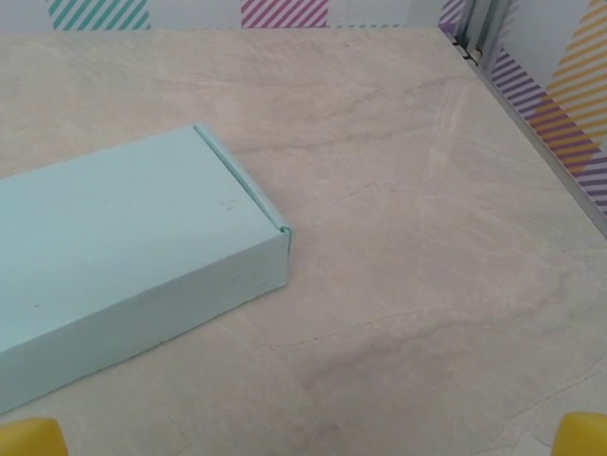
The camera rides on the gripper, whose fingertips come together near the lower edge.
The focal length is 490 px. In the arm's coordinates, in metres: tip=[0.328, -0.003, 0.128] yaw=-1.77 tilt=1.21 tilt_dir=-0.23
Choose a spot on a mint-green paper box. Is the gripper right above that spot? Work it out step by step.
Mint-green paper box: pixel (97, 262)
Where the gripper would land: below the image
Gap right in the image ~ -0.086 m
Gap up in the image ~ 0.105 m
Image right, in the arm's axes = (cos(yaw), sin(yaw)) = (cos(-1.77), sin(-1.77)) = (-0.198, -0.980)
Image up, in the arm's axes = (-sin(yaw), cos(yaw)) = (0.980, -0.198)
Move = gap right * image right + gap up * image up = -0.086 * (-0.198, -0.980) + 0.105 * (0.980, -0.198) = (0.120, 0.063) m
Target = tip + move = (0.328, -0.003) + (0.120, 0.063) = (0.448, 0.060) m
Length of the move = sqrt(0.120**2 + 0.063**2) = 0.136 m
Lined up (within 0.02 m)? 0.136 >= 0.02, so no
